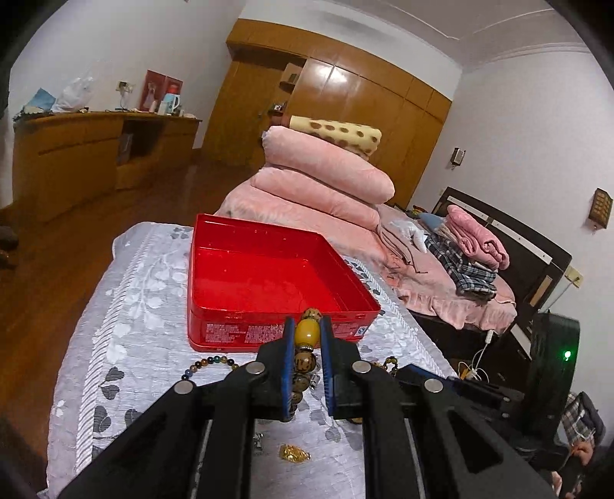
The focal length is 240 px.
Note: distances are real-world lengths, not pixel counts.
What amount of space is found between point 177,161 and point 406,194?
3266 millimetres

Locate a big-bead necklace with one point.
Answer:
[306,334]

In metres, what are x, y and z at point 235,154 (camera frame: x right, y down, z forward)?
(-1.180, -1.758, 3.465)

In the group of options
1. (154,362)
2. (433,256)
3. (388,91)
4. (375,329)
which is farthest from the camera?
(388,91)

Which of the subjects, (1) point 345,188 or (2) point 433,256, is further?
(2) point 433,256

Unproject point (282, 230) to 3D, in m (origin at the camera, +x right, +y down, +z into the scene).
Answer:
(-0.047, -0.060, 0.447)

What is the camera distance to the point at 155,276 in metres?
0.293

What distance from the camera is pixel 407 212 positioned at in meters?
2.471

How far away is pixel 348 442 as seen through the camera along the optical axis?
0.632 feet

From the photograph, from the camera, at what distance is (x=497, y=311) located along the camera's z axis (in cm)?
107.9

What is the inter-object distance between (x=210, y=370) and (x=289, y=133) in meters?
0.981

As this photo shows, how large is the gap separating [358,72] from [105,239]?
3.546 metres

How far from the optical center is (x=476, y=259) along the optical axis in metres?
0.973

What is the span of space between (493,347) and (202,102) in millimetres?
4336

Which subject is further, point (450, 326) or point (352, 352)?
point (450, 326)

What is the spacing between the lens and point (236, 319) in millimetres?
219

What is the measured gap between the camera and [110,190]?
1245 mm

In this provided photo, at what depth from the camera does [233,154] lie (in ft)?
11.368
